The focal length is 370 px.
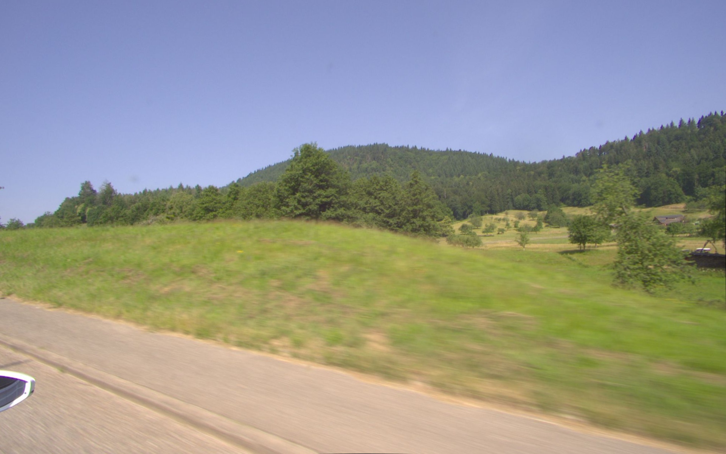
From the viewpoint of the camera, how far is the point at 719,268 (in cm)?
5697

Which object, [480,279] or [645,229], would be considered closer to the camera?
[480,279]

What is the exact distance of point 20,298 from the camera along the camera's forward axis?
340 inches

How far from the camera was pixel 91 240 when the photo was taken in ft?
41.7

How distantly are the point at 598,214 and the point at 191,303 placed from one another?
3891 centimetres

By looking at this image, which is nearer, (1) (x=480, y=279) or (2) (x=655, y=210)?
(1) (x=480, y=279)

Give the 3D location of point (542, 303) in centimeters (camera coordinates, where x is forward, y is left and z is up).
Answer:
(512, -246, -93)

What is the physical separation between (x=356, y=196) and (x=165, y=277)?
5495cm

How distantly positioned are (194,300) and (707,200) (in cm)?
7568

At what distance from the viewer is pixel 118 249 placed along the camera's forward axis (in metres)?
10.8

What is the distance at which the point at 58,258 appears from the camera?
10693mm

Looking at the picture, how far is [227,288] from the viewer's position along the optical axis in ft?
21.5

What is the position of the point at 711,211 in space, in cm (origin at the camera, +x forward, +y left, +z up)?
(5675, -5316, 332)

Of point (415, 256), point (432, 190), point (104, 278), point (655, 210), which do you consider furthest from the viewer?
point (432, 190)

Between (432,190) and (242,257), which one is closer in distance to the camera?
(242,257)

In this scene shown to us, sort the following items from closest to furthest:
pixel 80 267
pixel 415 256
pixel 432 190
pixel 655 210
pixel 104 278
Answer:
pixel 415 256
pixel 104 278
pixel 80 267
pixel 655 210
pixel 432 190

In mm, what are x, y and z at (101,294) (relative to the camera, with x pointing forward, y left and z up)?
(7479, 5287, -1163)

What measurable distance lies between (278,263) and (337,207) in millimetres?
44343

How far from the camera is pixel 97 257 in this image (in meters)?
9.92

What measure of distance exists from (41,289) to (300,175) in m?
42.4

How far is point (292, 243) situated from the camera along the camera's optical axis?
344 inches

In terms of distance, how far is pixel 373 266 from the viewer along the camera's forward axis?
6714 millimetres

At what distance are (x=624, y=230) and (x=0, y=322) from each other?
4427 centimetres
